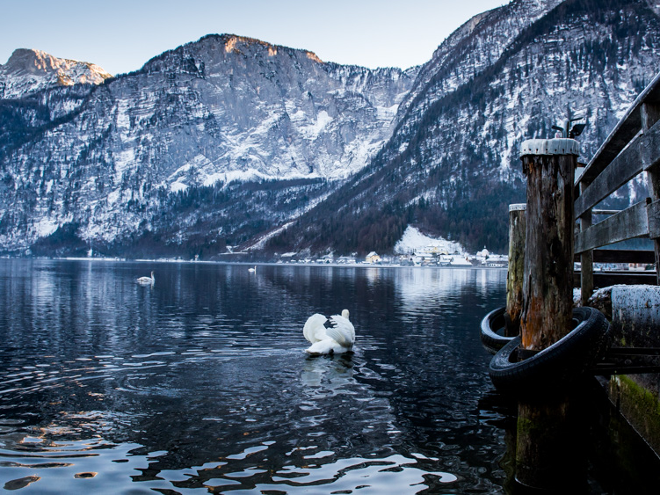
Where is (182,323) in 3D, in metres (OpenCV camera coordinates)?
(-6.54, 3.40, 23.95)

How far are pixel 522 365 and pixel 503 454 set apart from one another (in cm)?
317

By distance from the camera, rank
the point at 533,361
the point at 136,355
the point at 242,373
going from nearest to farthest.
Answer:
the point at 533,361
the point at 242,373
the point at 136,355

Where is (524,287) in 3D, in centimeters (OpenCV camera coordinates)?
(213, 43, 577)

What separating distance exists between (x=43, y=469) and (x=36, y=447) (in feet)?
3.13

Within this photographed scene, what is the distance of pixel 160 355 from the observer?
1581cm

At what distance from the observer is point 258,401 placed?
34.3 feet

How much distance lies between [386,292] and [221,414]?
38626 millimetres

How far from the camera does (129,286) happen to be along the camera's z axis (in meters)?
53.2

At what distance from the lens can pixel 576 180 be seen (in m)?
10.1

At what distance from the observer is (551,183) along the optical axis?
5.65 m

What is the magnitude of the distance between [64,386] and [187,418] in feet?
13.6

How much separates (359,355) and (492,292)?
37015mm

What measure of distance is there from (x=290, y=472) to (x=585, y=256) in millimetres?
5890

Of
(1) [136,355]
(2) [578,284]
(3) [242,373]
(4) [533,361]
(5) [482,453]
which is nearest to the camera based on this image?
(4) [533,361]

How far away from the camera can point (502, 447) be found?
7943mm

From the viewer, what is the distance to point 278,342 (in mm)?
18270

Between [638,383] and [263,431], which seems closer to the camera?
[638,383]

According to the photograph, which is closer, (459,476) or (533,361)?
(533,361)

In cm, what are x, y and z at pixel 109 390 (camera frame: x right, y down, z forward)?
(-463, 301, 1138)

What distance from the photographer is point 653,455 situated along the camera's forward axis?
6.48m

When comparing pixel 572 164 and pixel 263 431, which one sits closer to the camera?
pixel 572 164

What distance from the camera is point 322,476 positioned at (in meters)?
6.82
